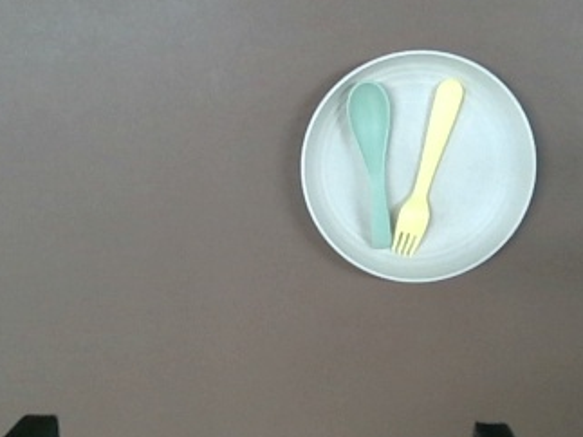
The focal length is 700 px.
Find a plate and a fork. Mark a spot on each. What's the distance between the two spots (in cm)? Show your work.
Plate: at (482, 185), depth ≈ 61.7 cm
Fork: at (410, 226), depth ≈ 61.8 cm
Gap in the image plane ≈ 7.3 cm
Depth gap = 61.8 - 61.7 = 0.1 cm
Straight-line distance = sqrt(gap in the image plane^2 + depth gap^2) = sqrt(7.3^2 + 0.1^2) = 7.3 cm
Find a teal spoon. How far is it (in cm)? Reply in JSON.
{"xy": [367, 98], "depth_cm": 59.6}
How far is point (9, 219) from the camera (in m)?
0.644
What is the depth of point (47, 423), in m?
0.144
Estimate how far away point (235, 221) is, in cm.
63.6
